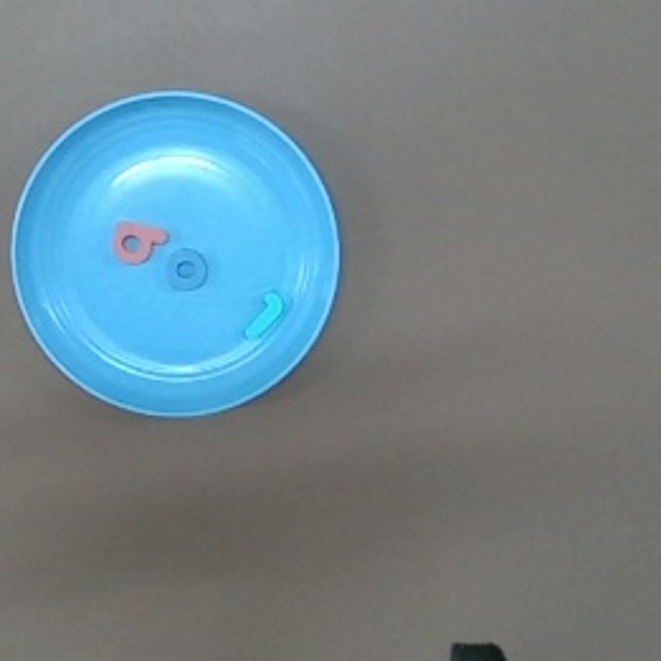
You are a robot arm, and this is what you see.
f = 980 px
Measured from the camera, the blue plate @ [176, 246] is 608 millimetres away.
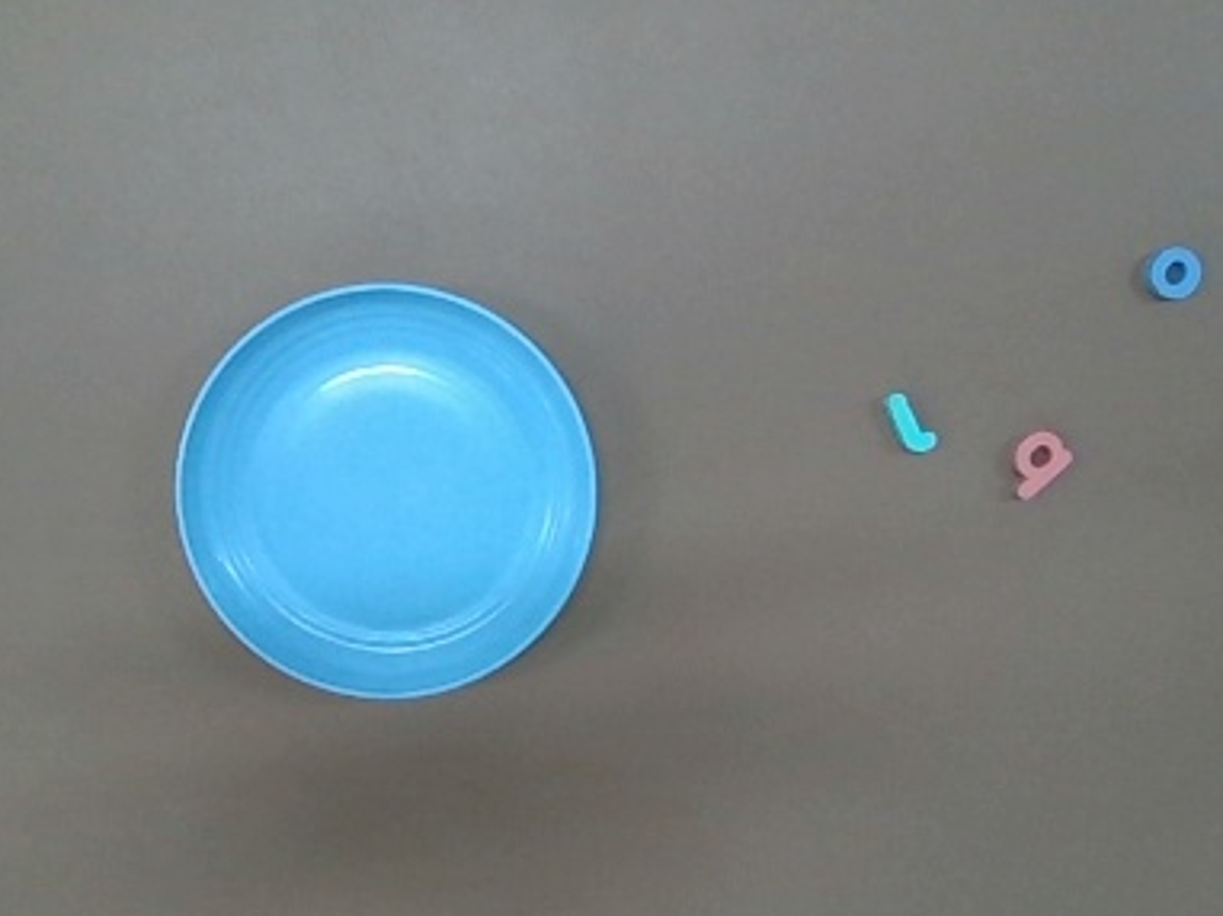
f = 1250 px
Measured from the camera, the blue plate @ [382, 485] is 600 millimetres away.
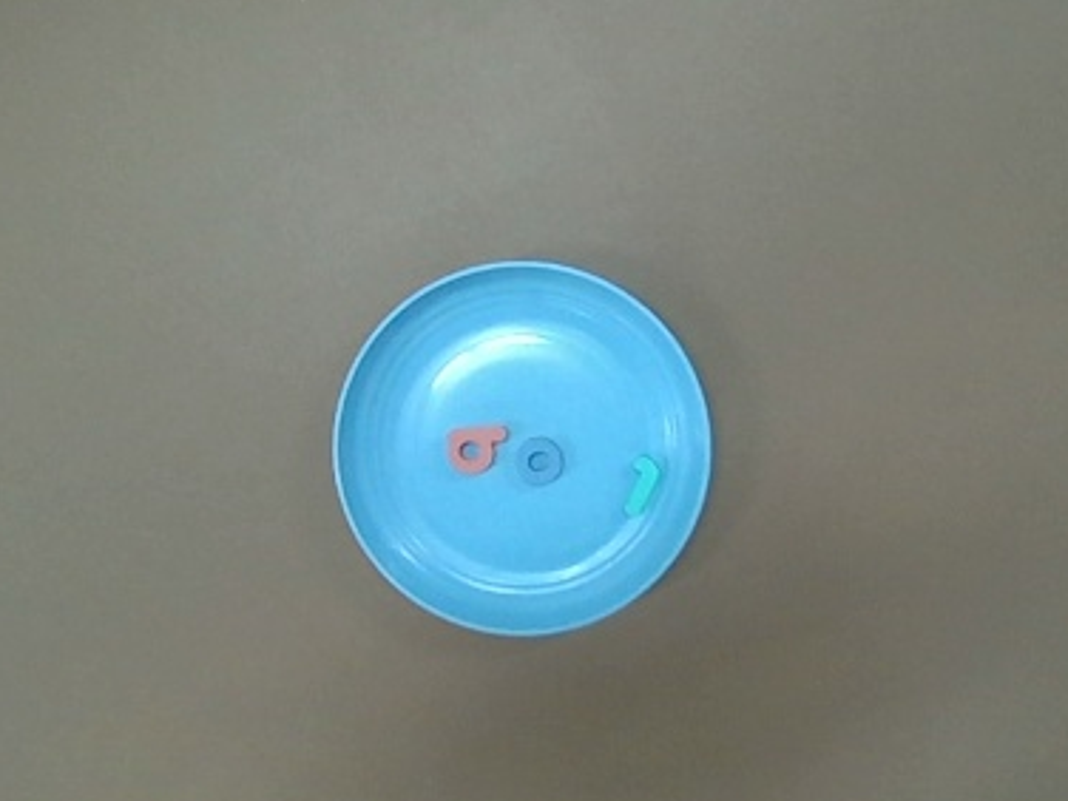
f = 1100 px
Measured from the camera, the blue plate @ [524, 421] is 591 millimetres away.
